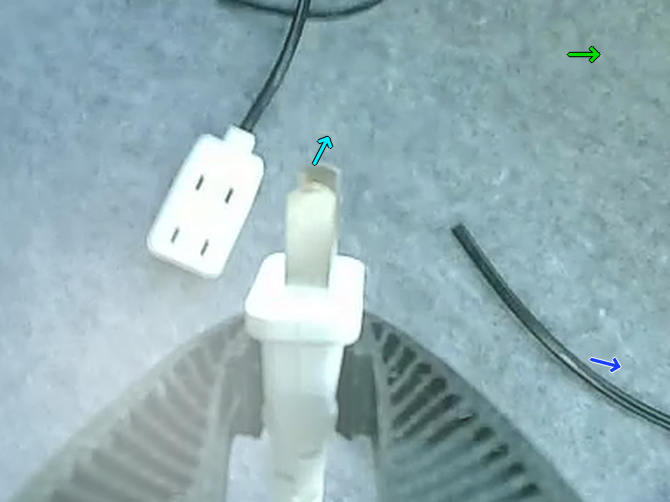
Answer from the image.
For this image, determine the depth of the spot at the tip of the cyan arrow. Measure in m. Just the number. 0.324
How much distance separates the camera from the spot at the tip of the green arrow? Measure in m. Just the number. 0.337
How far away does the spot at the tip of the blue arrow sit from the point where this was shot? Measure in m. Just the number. 0.327
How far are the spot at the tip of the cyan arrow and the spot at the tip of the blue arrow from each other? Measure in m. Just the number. 0.153
